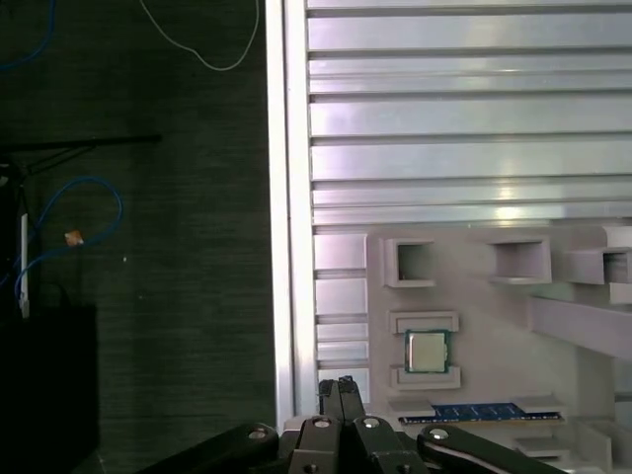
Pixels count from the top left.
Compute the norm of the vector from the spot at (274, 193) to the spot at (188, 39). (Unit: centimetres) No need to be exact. 111
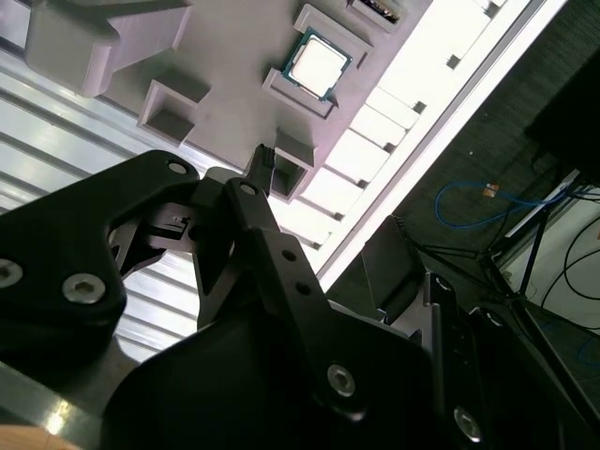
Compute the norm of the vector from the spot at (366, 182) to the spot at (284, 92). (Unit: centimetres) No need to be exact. 11
